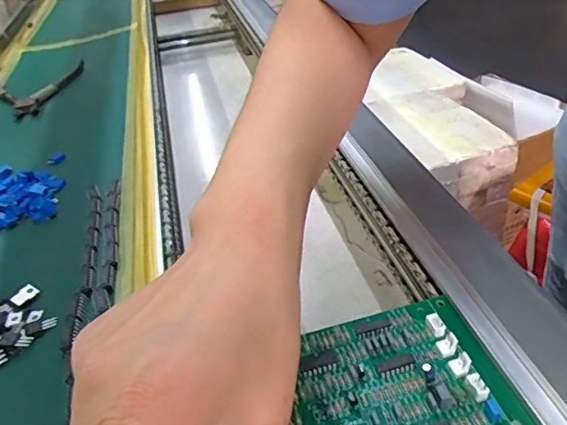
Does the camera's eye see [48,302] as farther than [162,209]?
No

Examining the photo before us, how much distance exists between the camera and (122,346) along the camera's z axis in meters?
0.150

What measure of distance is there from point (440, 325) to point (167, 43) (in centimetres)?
87.7

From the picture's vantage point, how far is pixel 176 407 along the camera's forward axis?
0.133 m

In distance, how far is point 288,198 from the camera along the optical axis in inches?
7.92

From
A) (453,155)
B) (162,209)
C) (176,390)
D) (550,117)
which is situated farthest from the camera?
(550,117)

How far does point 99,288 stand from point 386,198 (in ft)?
0.648

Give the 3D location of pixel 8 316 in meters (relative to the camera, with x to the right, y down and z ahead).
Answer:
(-0.151, 0.057, 0.275)

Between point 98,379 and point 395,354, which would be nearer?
point 98,379

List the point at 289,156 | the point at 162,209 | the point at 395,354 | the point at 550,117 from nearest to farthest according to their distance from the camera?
the point at 289,156 → the point at 395,354 → the point at 162,209 → the point at 550,117

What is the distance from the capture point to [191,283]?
17.2 cm

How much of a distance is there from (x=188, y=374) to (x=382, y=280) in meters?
0.315

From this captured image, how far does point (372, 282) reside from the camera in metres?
0.433

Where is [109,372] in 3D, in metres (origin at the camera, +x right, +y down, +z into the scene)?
(-0.051, 0.047, 0.144)

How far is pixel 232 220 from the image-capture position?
195 millimetres

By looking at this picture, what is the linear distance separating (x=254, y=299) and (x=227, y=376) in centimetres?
2.9

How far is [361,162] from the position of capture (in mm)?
378

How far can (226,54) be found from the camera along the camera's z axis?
98.4cm

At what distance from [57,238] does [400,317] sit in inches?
9.95

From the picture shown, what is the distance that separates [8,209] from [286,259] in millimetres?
275

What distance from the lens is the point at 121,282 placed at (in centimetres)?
28.9

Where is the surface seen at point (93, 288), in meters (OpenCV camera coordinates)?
(-0.108, 0.043, 0.283)

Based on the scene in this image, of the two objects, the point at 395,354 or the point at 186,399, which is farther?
the point at 395,354
